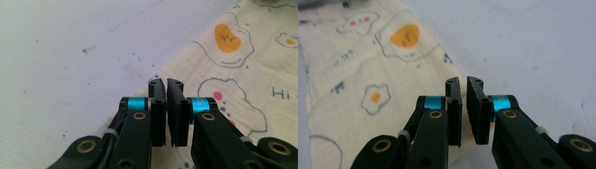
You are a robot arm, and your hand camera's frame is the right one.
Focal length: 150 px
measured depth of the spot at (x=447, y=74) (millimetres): 145
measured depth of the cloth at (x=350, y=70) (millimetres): 172
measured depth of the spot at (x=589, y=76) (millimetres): 120
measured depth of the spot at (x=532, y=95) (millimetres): 120
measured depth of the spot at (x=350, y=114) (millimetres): 142
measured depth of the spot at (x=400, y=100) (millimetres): 140
